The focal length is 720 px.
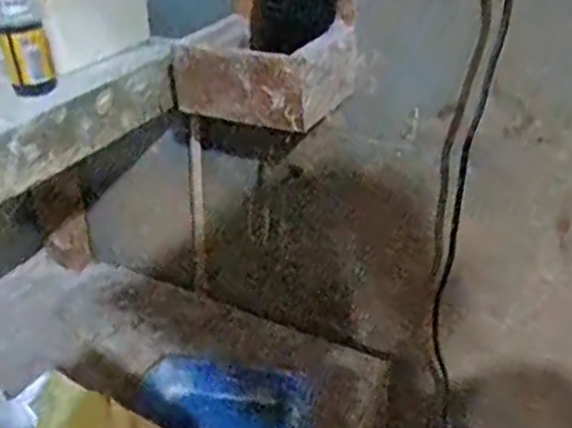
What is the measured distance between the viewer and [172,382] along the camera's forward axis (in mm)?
782

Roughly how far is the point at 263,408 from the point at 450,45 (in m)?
0.41

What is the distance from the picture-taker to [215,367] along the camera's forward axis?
30.20 inches

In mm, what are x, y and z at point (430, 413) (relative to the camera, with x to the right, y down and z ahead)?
(172, 238, 849)

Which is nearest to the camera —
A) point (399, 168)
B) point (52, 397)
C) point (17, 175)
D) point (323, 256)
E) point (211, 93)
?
point (52, 397)

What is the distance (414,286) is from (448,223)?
0.12m

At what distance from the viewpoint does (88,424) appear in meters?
0.40

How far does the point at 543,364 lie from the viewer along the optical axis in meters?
0.75

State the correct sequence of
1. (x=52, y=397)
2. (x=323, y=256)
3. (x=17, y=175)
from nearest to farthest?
(x=52, y=397)
(x=17, y=175)
(x=323, y=256)

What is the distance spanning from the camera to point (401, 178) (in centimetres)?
72.6

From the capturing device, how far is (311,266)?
851mm

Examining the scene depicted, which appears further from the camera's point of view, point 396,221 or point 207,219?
point 207,219

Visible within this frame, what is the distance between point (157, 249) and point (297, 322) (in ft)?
0.67

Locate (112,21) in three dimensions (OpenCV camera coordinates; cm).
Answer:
(-17.6, -19.6, 73.3)

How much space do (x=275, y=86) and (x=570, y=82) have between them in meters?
0.26

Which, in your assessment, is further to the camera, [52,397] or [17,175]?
[17,175]

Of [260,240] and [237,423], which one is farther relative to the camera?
[260,240]

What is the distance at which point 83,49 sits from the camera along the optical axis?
0.75m

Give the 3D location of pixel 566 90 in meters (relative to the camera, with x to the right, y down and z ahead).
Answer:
(0.243, -0.107, 0.614)

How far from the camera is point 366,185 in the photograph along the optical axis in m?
0.76

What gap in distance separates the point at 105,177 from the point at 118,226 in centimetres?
6.8

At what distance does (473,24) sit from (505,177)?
0.15 m

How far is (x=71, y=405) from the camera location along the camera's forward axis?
39.6cm
